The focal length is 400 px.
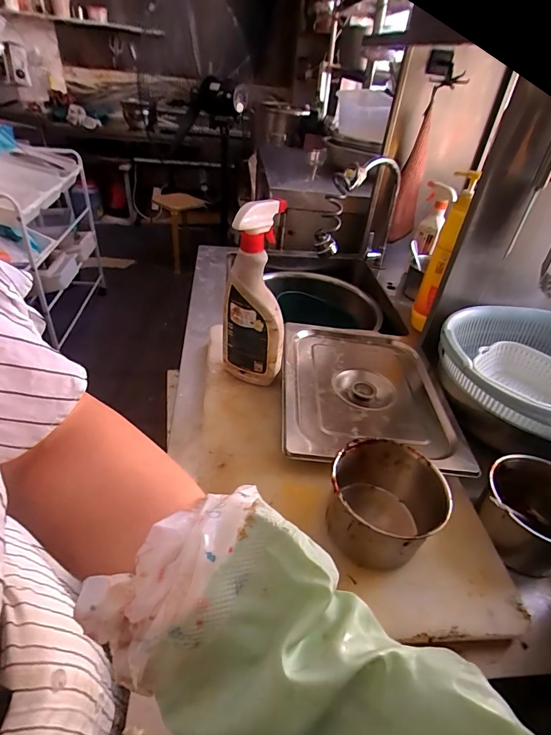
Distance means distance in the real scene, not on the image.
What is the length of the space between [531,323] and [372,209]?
0.574 meters

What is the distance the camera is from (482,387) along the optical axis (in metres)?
0.569

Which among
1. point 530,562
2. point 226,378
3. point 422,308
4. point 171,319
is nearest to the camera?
point 530,562

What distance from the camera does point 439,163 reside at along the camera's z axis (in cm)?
122.7

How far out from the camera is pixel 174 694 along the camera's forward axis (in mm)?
170

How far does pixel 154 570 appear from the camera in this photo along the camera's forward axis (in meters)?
0.180

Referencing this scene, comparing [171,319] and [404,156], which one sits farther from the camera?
[171,319]

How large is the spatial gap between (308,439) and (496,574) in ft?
0.838

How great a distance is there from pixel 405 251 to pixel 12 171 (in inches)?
62.65

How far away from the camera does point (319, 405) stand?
1.931ft

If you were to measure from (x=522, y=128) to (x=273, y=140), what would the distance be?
213.4 centimetres

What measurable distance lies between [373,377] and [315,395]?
12.3 centimetres

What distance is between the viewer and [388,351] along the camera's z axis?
748 mm

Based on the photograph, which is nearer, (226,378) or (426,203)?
(226,378)

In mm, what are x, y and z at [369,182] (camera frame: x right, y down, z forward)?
(280, -550, 1194)

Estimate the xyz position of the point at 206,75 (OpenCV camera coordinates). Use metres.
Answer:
(-0.304, -1.290, 1.770)

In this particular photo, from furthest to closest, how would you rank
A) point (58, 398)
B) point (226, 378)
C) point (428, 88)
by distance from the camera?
point (428, 88) → point (226, 378) → point (58, 398)

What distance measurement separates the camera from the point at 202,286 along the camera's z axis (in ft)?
3.139

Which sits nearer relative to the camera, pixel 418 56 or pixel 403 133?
pixel 418 56

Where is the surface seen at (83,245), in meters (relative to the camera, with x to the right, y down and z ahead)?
(-0.941, -0.597, 1.962)

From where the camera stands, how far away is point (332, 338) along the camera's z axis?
29.24 inches

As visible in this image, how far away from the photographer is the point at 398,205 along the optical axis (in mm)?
1112

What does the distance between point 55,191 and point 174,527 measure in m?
1.899
